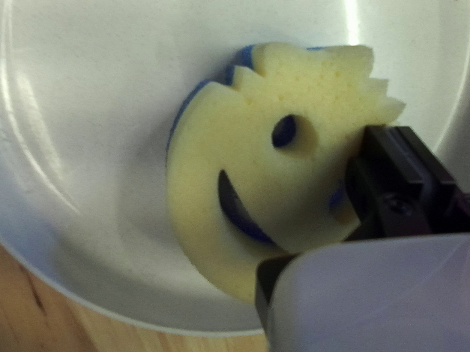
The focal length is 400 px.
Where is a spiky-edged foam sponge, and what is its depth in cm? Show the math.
Location: (210, 143)
Edges: (174, 227), (387, 82)
Size in pixels = sqrt((387 - 174)^2 + (227 - 82)^2) = 258 px
Actual size ≈ 9.4 cm
Distance from the camera = focal length * actual size / size in pixels = 400 * 9.4 / 258 = 14.6 cm
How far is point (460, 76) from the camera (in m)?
0.202
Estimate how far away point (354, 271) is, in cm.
7.3
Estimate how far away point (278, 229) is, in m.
0.156
